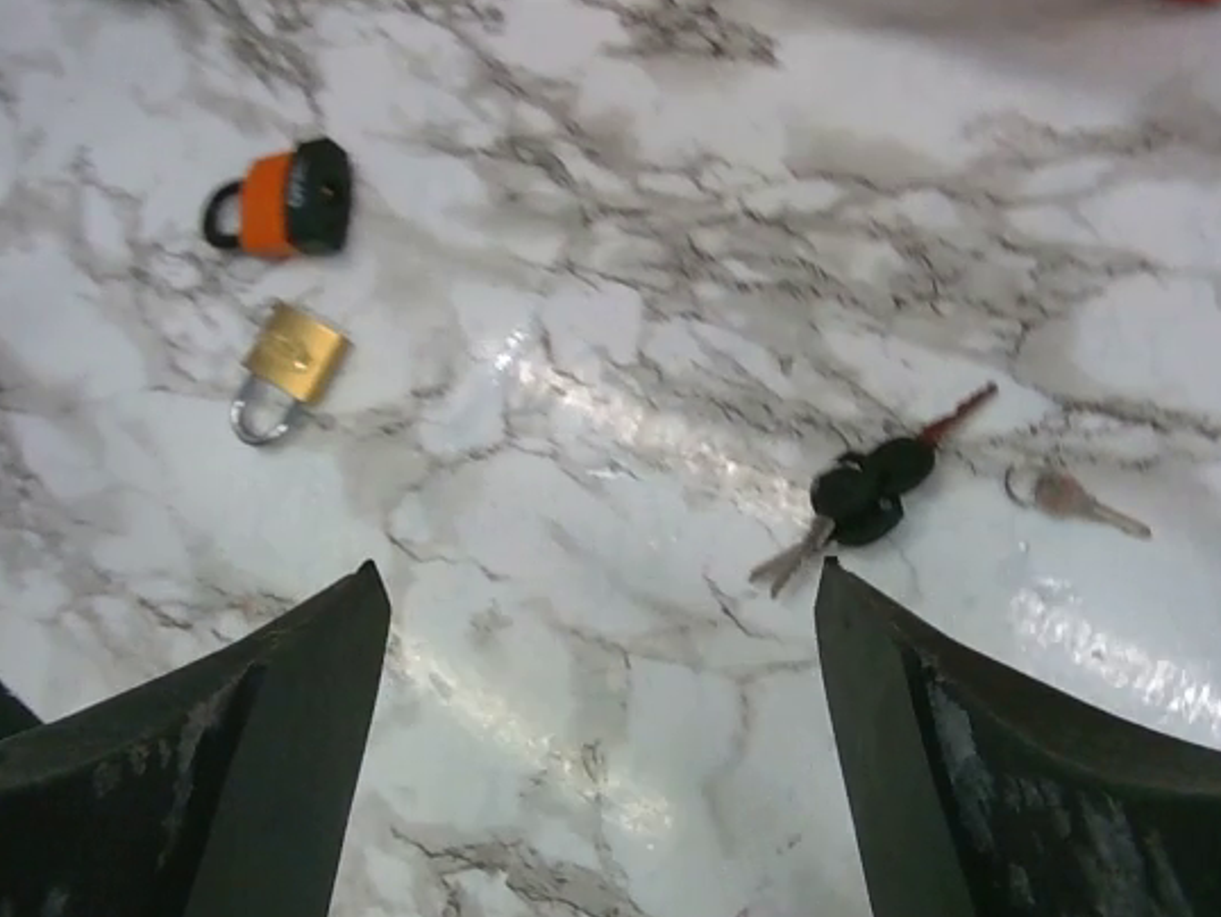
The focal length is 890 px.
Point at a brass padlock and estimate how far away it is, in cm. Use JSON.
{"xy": [298, 350], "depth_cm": 35.6}
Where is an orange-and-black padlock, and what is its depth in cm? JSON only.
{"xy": [293, 196], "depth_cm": 35.7}
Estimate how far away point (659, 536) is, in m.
0.311
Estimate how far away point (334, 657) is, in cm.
12.4
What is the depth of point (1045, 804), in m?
0.067
